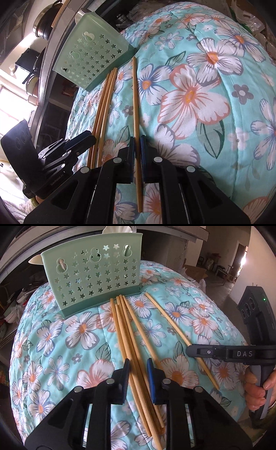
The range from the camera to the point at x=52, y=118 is 45 inches.
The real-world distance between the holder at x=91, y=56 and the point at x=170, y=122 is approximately 8 inches.
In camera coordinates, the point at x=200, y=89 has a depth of 3 inches.
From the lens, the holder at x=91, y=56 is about 8 inches away.
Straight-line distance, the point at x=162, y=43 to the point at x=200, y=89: 4 inches.
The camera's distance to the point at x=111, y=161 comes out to 3 inches.
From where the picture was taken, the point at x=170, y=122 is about 4 inches away.
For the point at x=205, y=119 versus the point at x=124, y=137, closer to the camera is the point at x=205, y=119.
